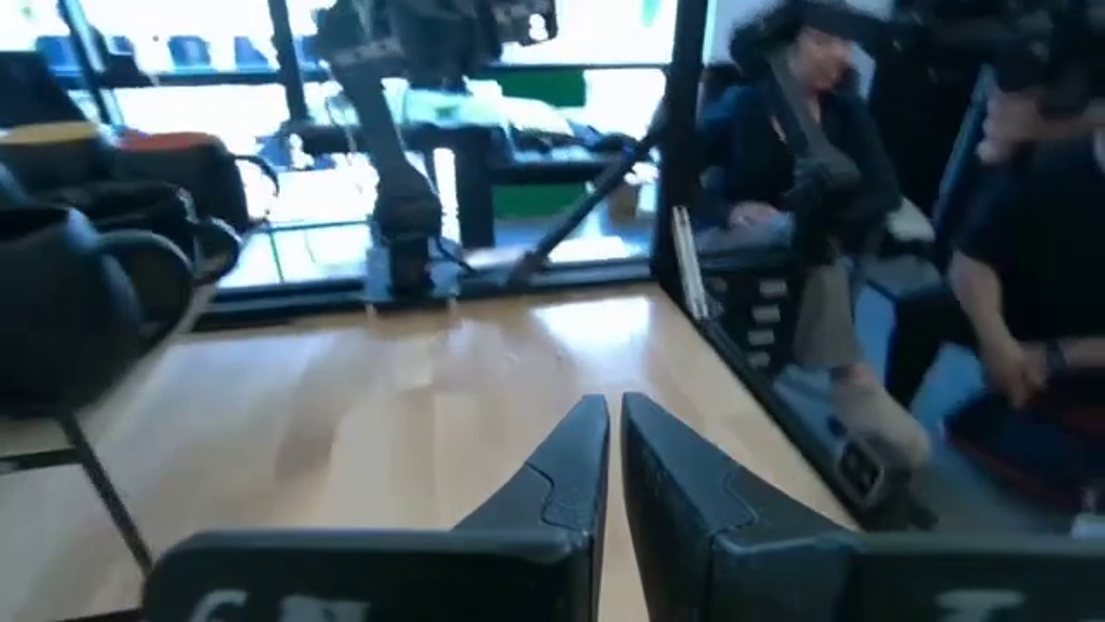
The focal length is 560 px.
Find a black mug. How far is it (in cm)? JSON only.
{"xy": [78, 329], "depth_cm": 31.0}
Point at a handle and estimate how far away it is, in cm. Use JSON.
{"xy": [144, 244], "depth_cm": 34.2}
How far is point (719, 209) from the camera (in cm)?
157.9
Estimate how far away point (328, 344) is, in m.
0.690
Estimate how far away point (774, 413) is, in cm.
56.6
